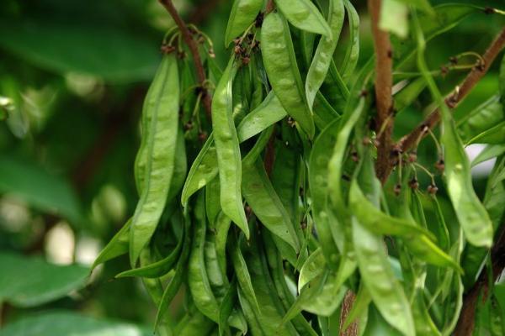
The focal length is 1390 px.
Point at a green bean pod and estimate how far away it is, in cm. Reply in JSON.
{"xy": [456, 165], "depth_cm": 58.5}
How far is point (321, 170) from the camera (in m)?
0.603
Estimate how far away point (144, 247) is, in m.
0.696
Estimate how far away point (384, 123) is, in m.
0.590
